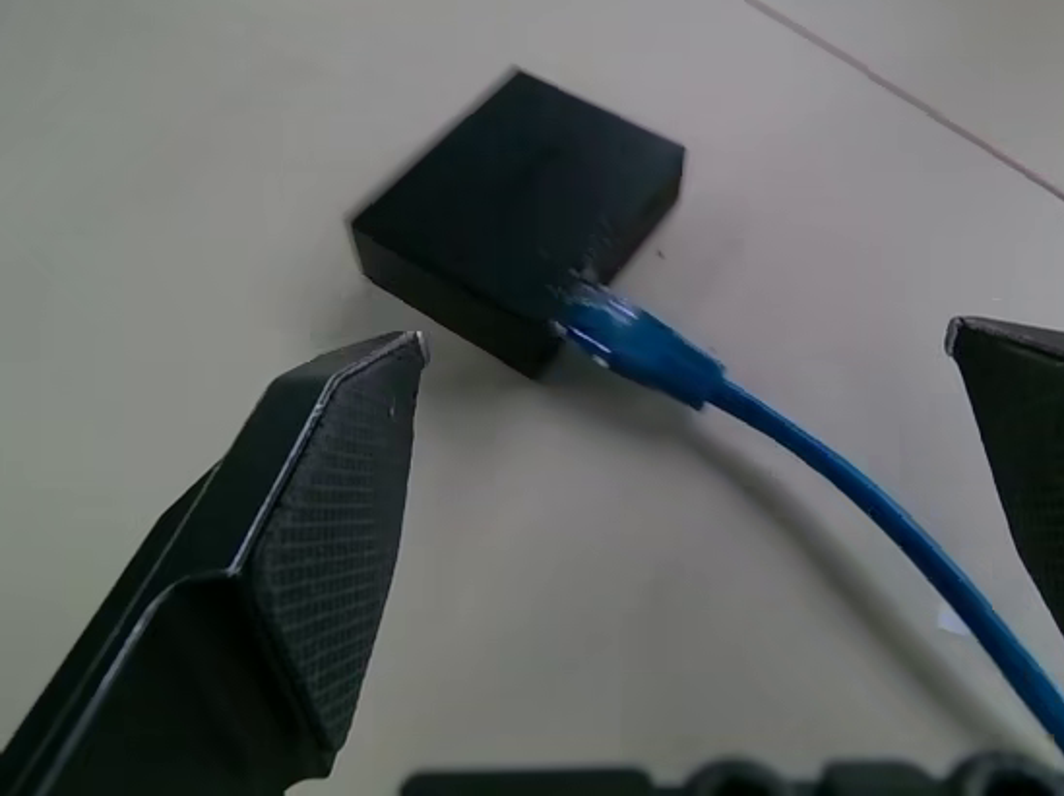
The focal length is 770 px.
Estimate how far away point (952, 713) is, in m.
0.12
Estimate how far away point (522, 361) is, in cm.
14.5
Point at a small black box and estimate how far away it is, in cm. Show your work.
Pixel: (539, 194)
Endpoints: (438, 143), (610, 279)
Span in pixels = sqrt((610 - 438)**2 + (279 - 143)**2) = 219 px
Physical span ~ 4.6 cm
Depth = focal length * physical span / span in pixels = 770 * 4.6 / 219 = 16.2 cm
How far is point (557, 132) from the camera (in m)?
0.16
